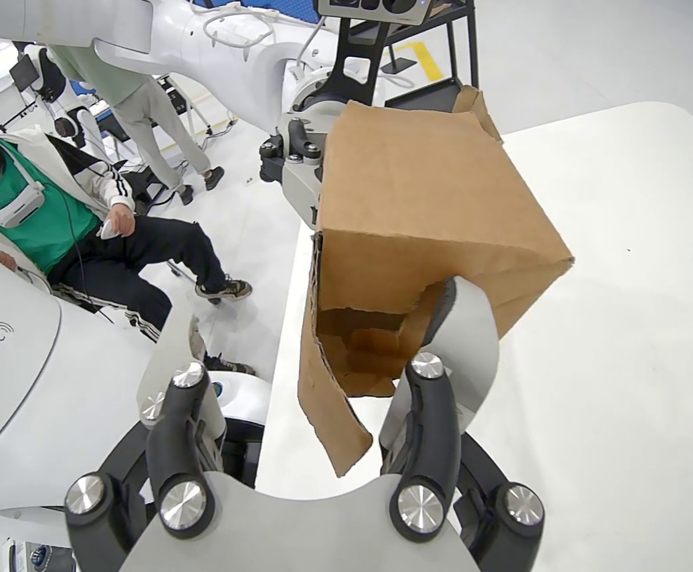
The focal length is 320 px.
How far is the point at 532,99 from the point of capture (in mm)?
1832

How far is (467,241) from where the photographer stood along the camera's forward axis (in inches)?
4.20

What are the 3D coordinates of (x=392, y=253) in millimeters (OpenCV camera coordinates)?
(13, -10, 110)

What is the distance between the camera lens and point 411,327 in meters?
0.14

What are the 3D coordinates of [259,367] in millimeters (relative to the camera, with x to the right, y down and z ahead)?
(-374, 344, 1254)

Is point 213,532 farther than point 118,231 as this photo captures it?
No

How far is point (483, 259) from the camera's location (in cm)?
11.1

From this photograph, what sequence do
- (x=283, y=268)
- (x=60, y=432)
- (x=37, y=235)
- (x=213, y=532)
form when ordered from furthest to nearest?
1. (x=283, y=268)
2. (x=37, y=235)
3. (x=60, y=432)
4. (x=213, y=532)

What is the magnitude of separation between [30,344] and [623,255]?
1.892 ft

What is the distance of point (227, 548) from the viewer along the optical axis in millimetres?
51

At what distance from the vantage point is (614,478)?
246 mm

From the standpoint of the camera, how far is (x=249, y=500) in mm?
58

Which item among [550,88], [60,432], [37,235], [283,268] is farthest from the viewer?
[550,88]

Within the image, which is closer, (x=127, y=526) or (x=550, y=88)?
(x=127, y=526)

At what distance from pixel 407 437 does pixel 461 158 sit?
0.11 m

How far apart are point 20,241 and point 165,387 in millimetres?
1152

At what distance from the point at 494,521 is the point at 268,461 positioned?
31.6 cm

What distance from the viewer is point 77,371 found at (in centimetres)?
26.0

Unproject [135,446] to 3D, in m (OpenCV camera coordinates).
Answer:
(-0.053, 0.040, 0.072)

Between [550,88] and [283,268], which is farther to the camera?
[550,88]

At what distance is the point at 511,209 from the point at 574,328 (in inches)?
10.65

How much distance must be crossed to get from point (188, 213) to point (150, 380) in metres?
2.64

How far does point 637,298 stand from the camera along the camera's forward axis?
1.069 feet
